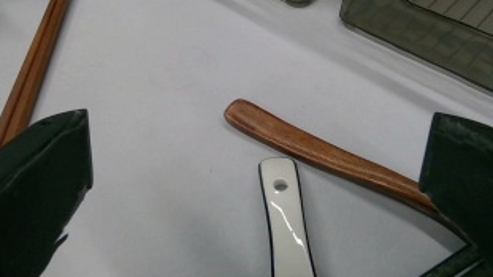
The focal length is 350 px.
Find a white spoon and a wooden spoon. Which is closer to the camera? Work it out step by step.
White spoon: pixel (286, 220), depth ≈ 13.4 cm
Wooden spoon: pixel (313, 146), depth ≈ 16.3 cm
Comparison: 13.4 < 16.3
Closer to the camera: white spoon
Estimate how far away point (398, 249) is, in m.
0.134
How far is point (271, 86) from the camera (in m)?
0.197
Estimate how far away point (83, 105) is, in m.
0.204
